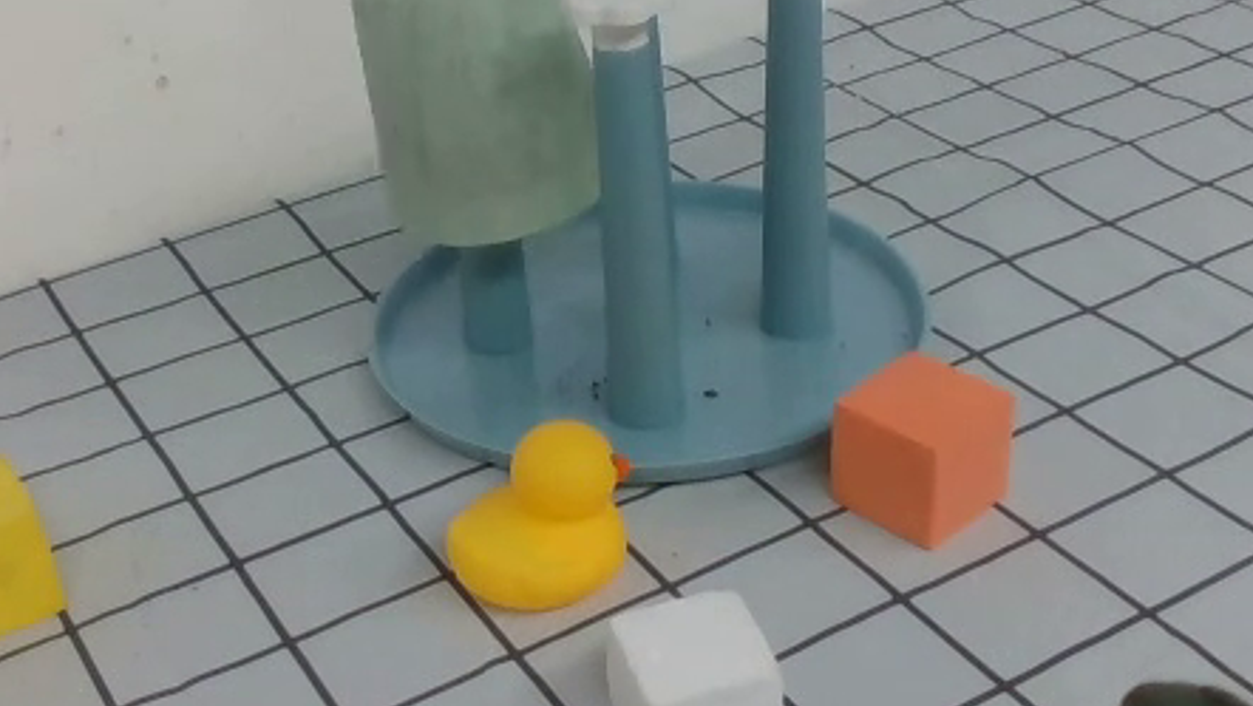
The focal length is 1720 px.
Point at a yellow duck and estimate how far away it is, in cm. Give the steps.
Position in the image: (537, 542)
Endpoints: (486, 601), (612, 455)
Apparent span = √((612 - 486)² + (601 - 455)²) = 193 px
Actual span ≈ 5.4 cm
Depth = focal length × actual span / apparent span = 1720 × 5.4 / 193 = 48.1 cm
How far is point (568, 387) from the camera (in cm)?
58.8
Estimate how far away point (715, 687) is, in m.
0.413
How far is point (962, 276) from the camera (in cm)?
63.0
